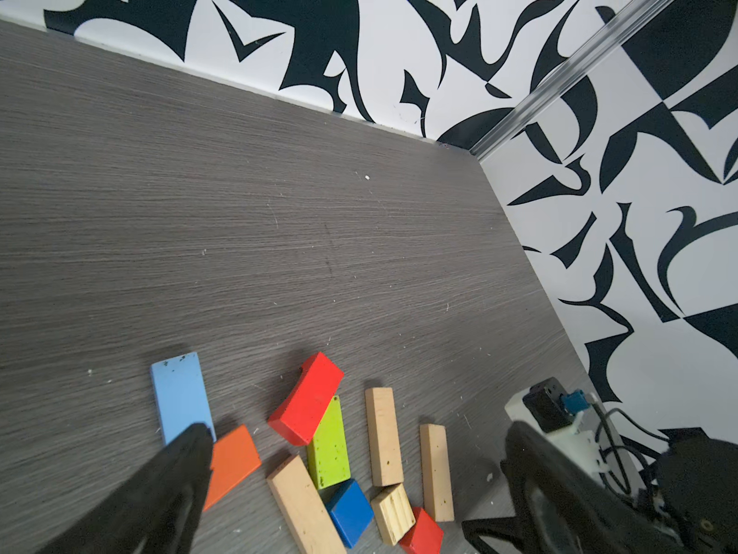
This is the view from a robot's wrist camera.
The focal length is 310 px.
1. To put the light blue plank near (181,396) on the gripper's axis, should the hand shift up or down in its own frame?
down
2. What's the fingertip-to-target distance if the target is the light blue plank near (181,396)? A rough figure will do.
about 17 centimeters
